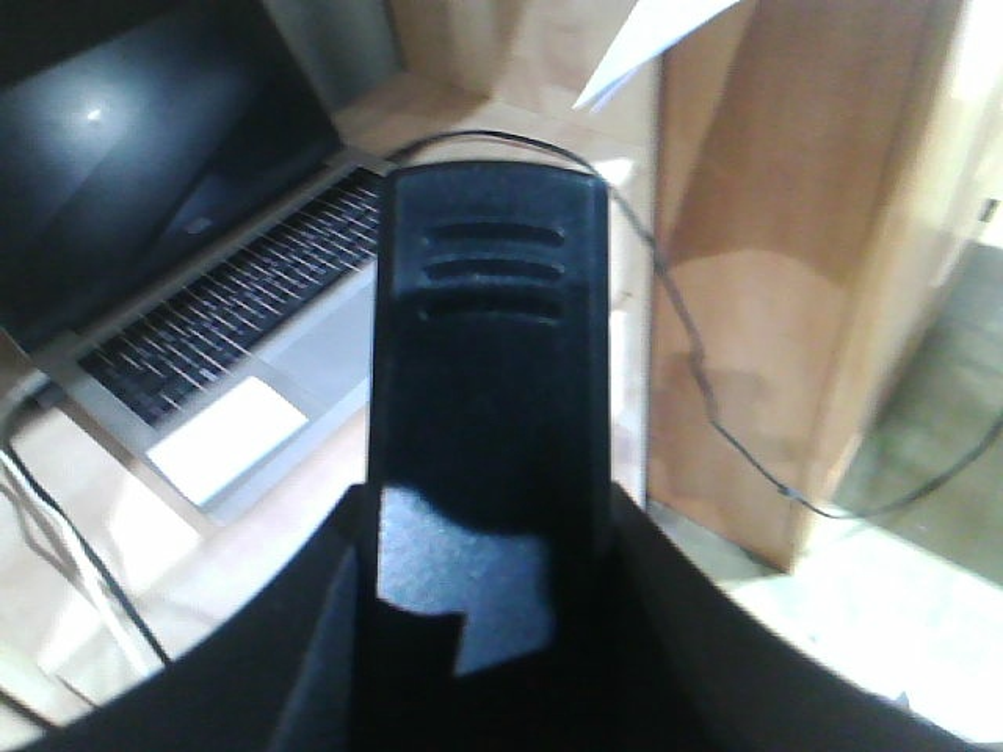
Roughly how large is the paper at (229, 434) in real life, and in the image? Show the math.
True span ≈ 8.3 cm
Opposite edges: (171, 480), (279, 395)
Span in pixels = √((279 - 171)² + (480 - 395)²) = 137 px
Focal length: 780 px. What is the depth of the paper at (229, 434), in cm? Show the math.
Distance = focal length × true span / span in pixels = 780 × 8.3 / 137 = 47.3 cm
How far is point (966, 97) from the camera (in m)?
0.708
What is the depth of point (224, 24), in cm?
64.5
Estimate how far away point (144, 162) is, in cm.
62.0
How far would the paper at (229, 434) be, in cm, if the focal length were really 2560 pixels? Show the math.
Distance = focal length × true span / span in pixels = 2560 × 8.3 / 137 = 155.1 cm
